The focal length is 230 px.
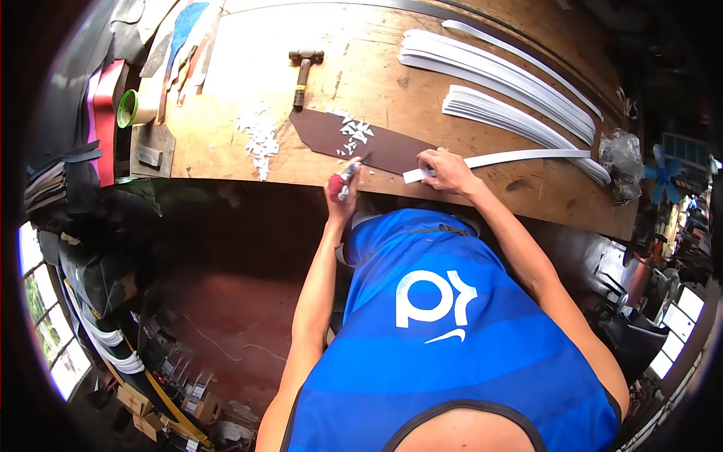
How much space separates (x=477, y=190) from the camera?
0.41 meters

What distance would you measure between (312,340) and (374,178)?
388 millimetres

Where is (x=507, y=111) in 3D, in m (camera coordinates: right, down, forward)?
(0.366, -0.319, 0.503)

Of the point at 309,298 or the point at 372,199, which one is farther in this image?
the point at 372,199

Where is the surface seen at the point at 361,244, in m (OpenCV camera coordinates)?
(-0.027, 0.036, 0.487)

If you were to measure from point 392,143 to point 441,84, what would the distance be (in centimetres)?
20.6

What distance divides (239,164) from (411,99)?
47.2 centimetres

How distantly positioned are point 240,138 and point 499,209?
62.3 cm

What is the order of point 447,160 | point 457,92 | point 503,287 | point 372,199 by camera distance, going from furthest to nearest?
point 372,199 > point 457,92 > point 447,160 > point 503,287

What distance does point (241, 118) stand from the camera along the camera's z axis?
1.590 ft

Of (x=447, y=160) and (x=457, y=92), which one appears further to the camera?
(x=457, y=92)

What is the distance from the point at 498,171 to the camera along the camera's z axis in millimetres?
561

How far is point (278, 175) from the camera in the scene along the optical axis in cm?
53.9

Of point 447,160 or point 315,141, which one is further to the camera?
point 315,141

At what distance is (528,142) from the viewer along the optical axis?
53.7 cm

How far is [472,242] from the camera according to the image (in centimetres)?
36.8

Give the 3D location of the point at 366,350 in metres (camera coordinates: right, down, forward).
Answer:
(-0.008, 0.129, 0.216)

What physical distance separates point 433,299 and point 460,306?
1.39 inches

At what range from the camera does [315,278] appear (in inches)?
16.58

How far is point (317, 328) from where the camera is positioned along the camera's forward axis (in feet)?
1.20

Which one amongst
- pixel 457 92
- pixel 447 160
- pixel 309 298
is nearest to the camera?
pixel 309 298

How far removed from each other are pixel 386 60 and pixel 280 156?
0.36 metres

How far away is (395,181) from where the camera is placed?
0.56m
